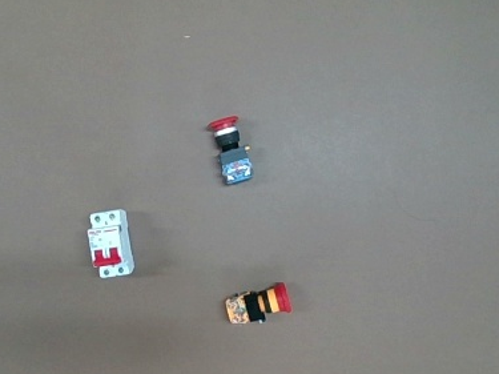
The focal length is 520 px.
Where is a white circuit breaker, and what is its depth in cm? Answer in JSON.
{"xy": [112, 258], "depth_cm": 58.6}
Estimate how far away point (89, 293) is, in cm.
65.9
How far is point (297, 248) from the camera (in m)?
0.650
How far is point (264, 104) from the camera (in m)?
0.634
